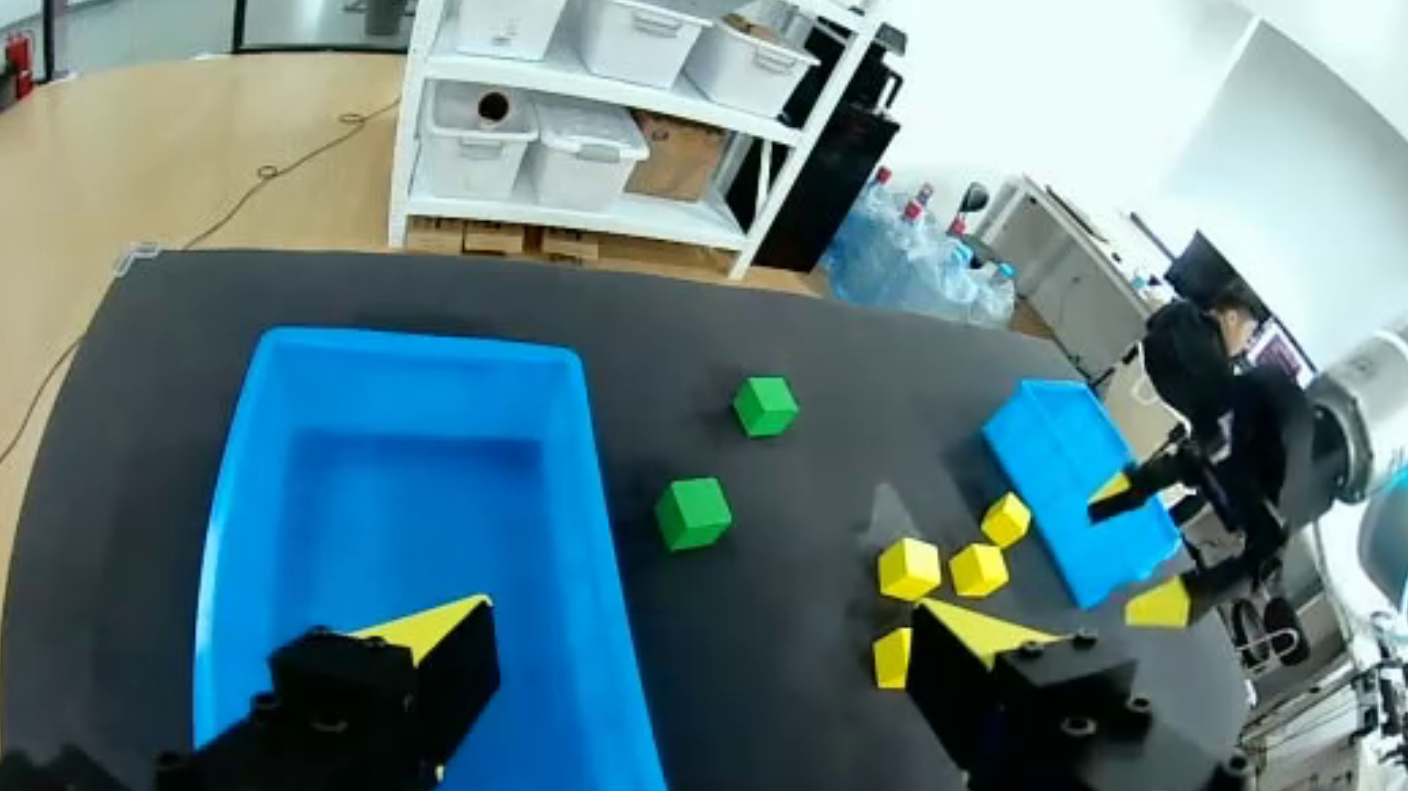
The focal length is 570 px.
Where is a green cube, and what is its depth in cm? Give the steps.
Position in the image: (694, 515)
Edges: (684, 479), (701, 545)
Size in pixels = √((701 − 684)² + (545 − 479)²) = 68 px
Physical size ≈ 3.9 cm
Distance = focal length × physical size ÷ size in pixels = 570 × 3.9 ÷ 68 = 32.7 cm
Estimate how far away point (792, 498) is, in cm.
38.6
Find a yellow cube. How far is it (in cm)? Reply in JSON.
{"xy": [911, 561], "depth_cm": 34.5}
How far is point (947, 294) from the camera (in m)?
1.743
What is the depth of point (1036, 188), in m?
2.266
